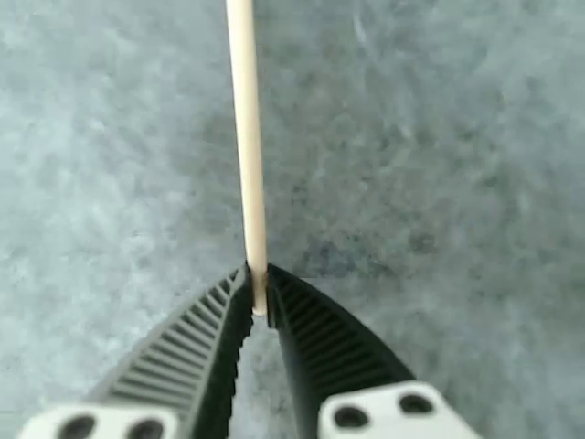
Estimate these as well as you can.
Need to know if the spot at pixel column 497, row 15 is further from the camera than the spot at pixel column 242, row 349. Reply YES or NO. NO
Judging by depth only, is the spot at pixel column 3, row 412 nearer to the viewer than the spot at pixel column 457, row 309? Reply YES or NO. NO
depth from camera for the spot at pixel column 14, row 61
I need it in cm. 14.1 centimetres
